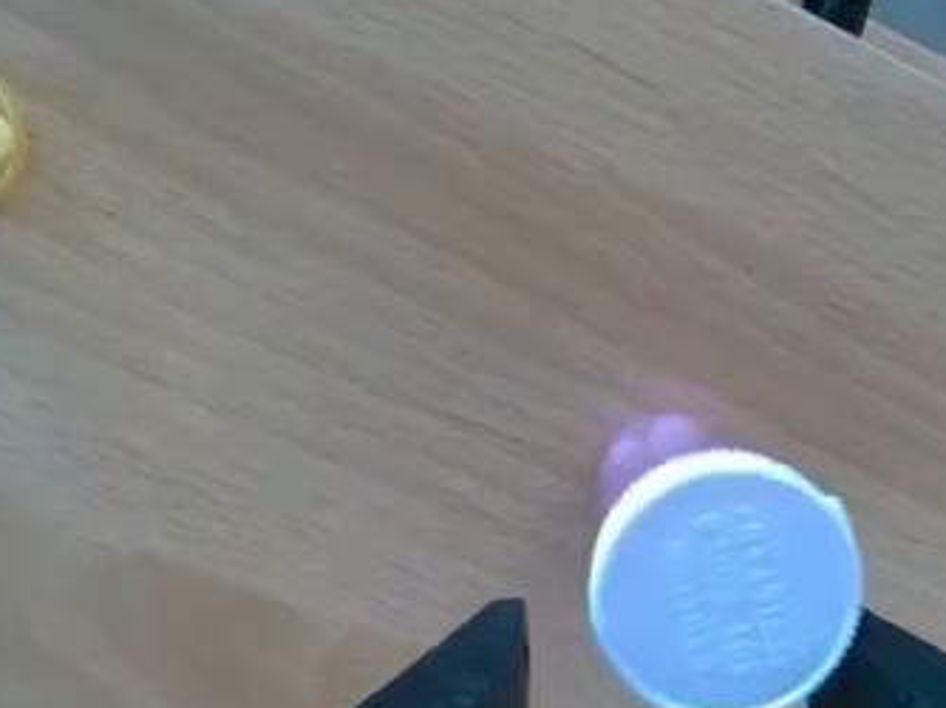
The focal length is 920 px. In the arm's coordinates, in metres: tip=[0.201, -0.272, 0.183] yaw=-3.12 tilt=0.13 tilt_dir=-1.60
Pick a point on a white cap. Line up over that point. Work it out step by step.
White cap: pixel (729, 564)
Going straight down, the gripper lands at: (683, 633)
Gap right in the image ≈ 0.002 m
Gap up in the image ≈ 0.015 m
Image right, in the arm's axes = (cos(yaw), sin(yaw)) = (cos(-3.12), sin(-3.12)) = (-1.000, -0.022)
Image up, in the arm's axes = (-sin(yaw), cos(yaw)) = (0.022, -1.000)
Move = gap right * image right + gap up * image up = 0.002 * (-1.000, -0.022) + 0.015 * (0.022, -1.000) = (-0.002, -0.015) m
Target = tip + move = (0.201, -0.272) + (-0.002, -0.015) = (0.199, -0.287) m
Length of the move = sqrt((-0.002)^2 + (-0.015)^2) = 0.015 m
Lined up to begin with (within 0.02 m)? 0.015 < 0.02, so yes
